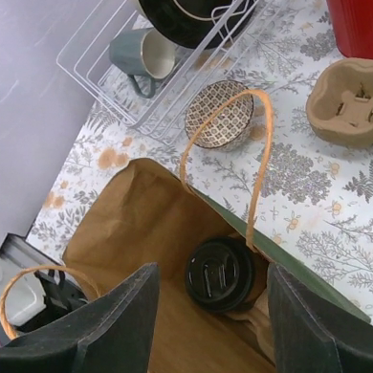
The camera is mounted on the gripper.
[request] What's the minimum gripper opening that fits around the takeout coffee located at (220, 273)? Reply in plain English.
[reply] The takeout coffee located at (220, 273): about 79 millimeters.
